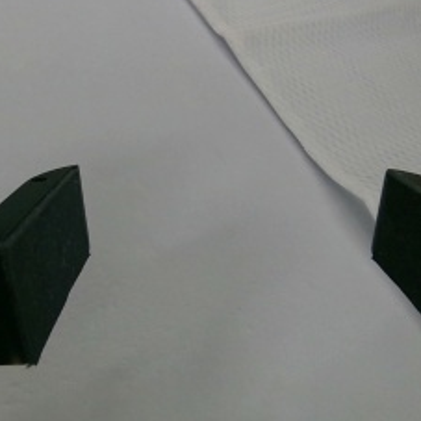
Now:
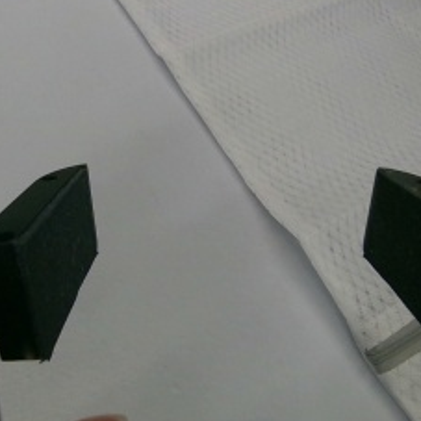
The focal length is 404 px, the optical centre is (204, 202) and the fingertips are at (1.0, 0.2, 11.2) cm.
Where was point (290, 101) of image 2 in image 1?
[340, 88]
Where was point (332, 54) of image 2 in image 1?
[375, 54]
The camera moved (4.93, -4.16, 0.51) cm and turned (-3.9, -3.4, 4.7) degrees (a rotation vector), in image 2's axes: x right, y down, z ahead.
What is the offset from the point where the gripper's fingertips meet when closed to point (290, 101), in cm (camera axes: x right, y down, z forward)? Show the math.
Match in image 1: (340, 88)
Lens distortion: small
Corrected for the turn = (340, 88) rotated by (3.9, 3.4, -4.7) degrees = (359, 42)
Parallax in x = 359 − 290 = 69 px
Pixels from centre = 359 − 204 = 155 px
Depth = (focal length × move right − pixels from centre × move ahead) ÷ parallax = (404 × 4.93 − 155 × 0.51) ÷ 69 = (1991.72 − 79.05) ÷ 69 = 1912.67 ÷ 69 = 27.7 cm
Right of the camera = (x − centre x) × depth ÷ focal length = (290 − 204) × 27.7 ÷ 404 = 5.9 cm
Down from the camera = (y − centre y) × depth ÷ focal length = (101 − 202) × 27.7 ÷ 404 = -6.9 cm
Offset = (right, down, depth) − fingertips = (5.9, -6.9, 27.7) − (1.0, 0.2, 11.2) = (4.9, -7.1, 16.5) cm
Would the fingertips close on that exact spot? no
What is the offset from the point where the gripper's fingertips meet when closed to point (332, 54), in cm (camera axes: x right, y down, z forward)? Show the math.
Match in image 1: (375, 54)
Lens distortion: small
Corrected for the turn = (375, 54) rotated by (3.9, 3.4, -4.7) degrees = (395, 2)
Parallax in x = 395 − 332 = 63 px
Pixels from centre = 395 − 204 = 191 px
Depth = (focal length × move right − pixels from centre × move ahead) ÷ parallax = (404 × 4.93 − 191 × 0.51) ÷ 63 = (1991.72 − 97.41) ÷ 63 = 1894.31 ÷ 63 = 30.1 cm
Right of the camera = (x − centre x) × depth ÷ focal length = (332 − 204) × 30.1 ÷ 404 = 9.5 cm
Down from the camera = (y − centre y) × depth ÷ focal length = (54 − 202) × 30.1 ÷ 404 = -11.0 cm
Offset = (right, down, depth) − fingertips = (9.5, -11.0, 30.1) − (1.0, 0.2, 11.2) = (8.5, -11.2, 18.9) cm
Would the fingertips close on that exact spot? no
